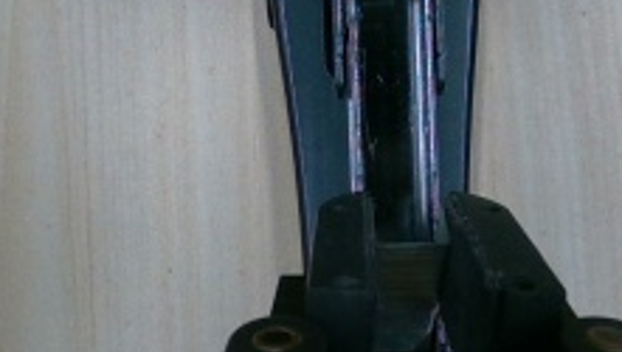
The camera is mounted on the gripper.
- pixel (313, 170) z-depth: 145 millimetres
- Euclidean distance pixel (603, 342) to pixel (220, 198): 111 millimetres
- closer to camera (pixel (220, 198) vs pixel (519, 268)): Pixel (519, 268)
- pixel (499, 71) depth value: 161 millimetres
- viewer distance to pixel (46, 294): 163 millimetres
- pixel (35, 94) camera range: 166 millimetres
